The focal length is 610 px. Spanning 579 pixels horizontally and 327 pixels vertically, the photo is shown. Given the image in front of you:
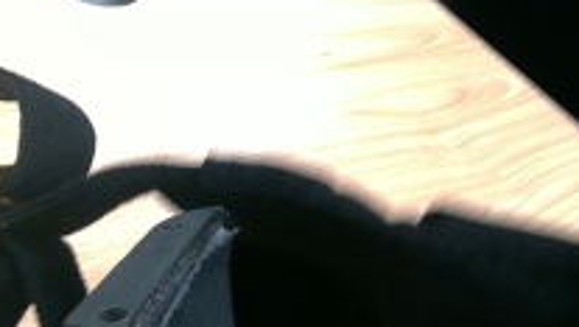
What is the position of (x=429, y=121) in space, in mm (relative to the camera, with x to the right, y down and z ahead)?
(87, -26, 370)

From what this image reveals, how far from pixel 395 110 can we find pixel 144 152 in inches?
6.08

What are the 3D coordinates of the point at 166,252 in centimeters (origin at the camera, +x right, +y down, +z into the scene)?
(-1.7, 1.2, 8.5)

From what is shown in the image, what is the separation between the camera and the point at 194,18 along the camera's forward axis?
40.1 centimetres

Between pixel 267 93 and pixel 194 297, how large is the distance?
280 millimetres

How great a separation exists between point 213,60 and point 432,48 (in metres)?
0.163

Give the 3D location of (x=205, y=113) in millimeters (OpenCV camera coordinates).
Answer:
(-43, -26, 333)

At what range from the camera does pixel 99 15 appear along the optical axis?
382mm

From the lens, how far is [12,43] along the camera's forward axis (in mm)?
346

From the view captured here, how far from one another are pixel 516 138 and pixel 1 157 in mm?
287

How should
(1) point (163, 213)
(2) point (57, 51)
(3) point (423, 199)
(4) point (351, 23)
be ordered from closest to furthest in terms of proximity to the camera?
(1) point (163, 213) < (3) point (423, 199) < (2) point (57, 51) < (4) point (351, 23)

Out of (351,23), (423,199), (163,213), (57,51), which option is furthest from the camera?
(351,23)

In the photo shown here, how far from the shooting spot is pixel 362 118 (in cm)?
35.9

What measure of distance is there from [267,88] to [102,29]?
0.101 meters

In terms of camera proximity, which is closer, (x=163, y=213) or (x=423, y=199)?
(x=163, y=213)

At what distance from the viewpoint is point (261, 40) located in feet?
1.309

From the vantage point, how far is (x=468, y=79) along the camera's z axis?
1.370ft

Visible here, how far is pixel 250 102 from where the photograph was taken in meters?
0.349

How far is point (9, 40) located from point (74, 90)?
5.2 centimetres

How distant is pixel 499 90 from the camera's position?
416 mm

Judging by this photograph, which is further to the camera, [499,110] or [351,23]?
[351,23]

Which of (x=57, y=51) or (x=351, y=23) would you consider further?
(x=351, y=23)

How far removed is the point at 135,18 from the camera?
389 millimetres
